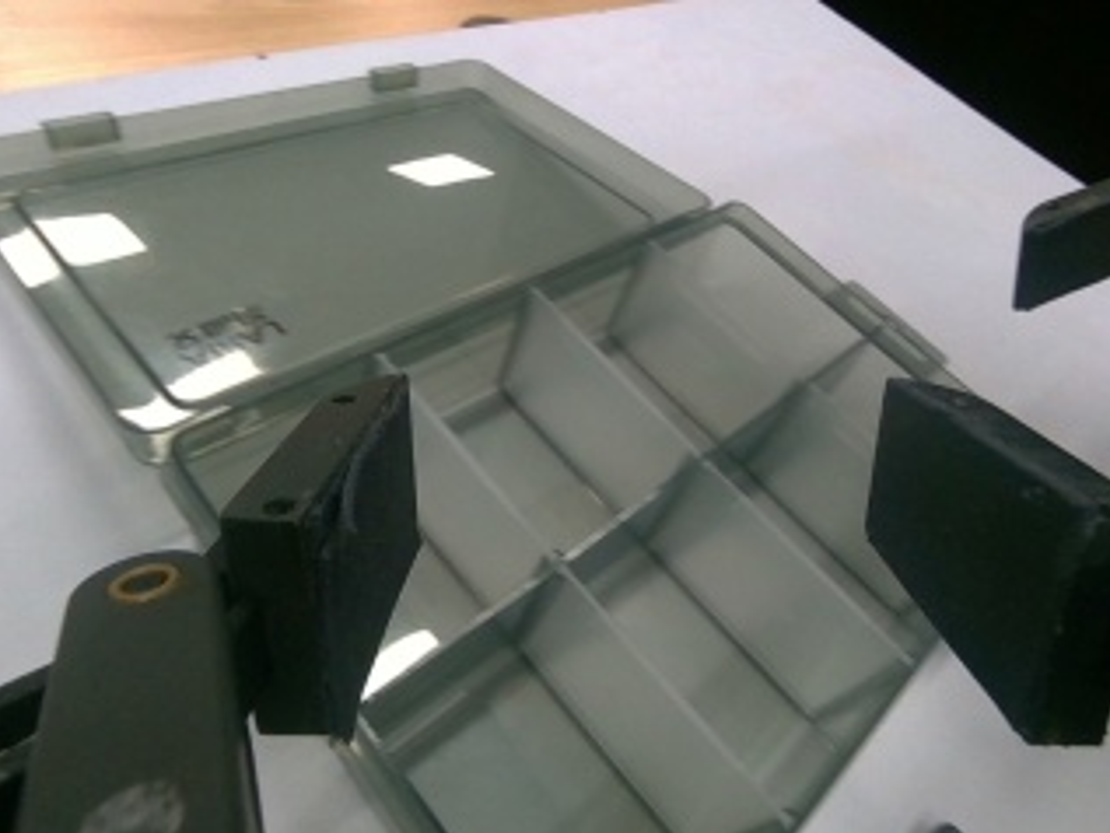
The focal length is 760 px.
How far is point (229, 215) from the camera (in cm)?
24.5
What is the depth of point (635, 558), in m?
0.208
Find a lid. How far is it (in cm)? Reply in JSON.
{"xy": [236, 236], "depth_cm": 24.1}
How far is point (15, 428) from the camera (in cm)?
18.3
